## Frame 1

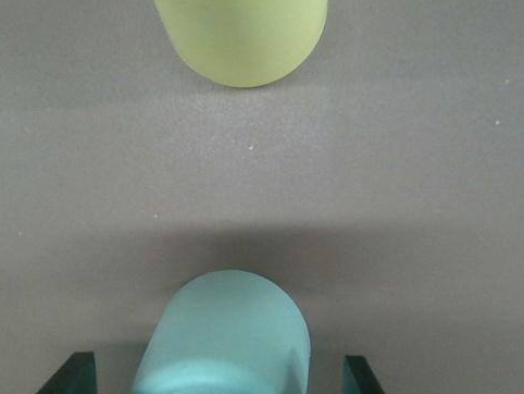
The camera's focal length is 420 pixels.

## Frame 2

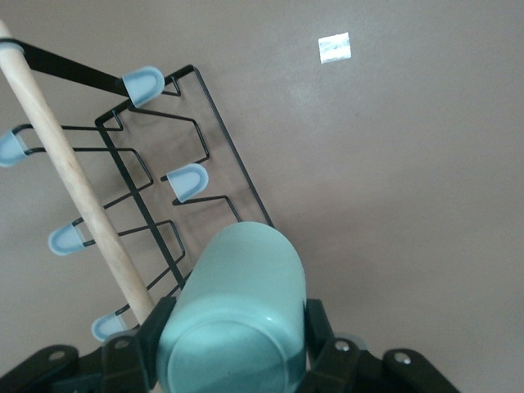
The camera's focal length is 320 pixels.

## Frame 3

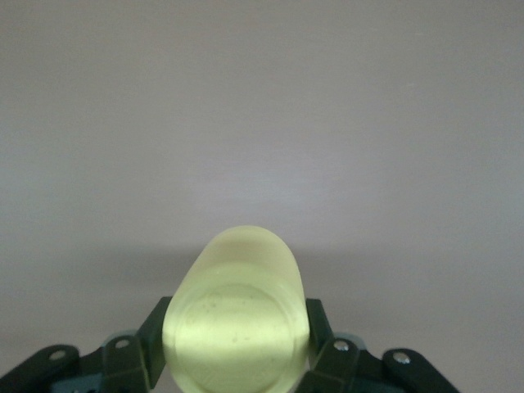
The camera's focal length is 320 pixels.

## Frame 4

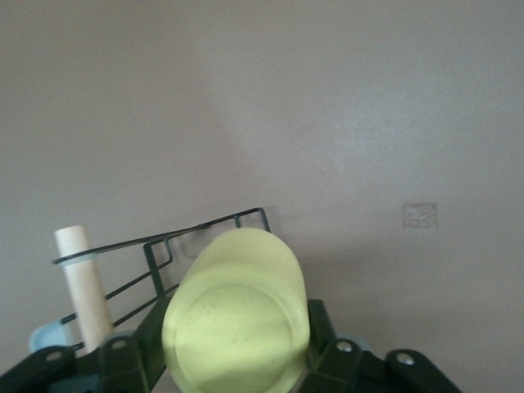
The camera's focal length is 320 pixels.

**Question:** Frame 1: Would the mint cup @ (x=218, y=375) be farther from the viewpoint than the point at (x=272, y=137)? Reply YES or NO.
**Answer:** NO

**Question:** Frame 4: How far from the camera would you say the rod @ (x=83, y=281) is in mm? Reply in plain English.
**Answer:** Close to 149 mm.

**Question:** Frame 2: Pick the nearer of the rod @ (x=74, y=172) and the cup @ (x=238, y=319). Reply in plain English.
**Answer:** It looks like the cup is nearer.

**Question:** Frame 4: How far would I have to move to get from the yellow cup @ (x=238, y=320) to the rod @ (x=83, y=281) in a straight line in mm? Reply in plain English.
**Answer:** 81 mm or so.

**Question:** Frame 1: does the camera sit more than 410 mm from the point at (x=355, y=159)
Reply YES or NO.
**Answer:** NO

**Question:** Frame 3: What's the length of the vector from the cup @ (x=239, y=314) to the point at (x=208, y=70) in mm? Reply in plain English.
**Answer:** About 256 mm.

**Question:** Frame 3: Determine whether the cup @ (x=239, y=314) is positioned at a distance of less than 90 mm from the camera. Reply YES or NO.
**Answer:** NO

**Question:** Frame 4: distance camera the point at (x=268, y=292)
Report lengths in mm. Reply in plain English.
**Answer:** 125 mm.

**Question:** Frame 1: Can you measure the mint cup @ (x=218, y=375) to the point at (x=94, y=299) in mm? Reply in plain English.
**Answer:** I get 112 mm.

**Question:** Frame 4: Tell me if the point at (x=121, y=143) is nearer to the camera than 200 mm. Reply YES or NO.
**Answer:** NO

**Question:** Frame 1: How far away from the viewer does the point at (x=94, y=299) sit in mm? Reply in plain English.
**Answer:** Its depth is about 207 mm.

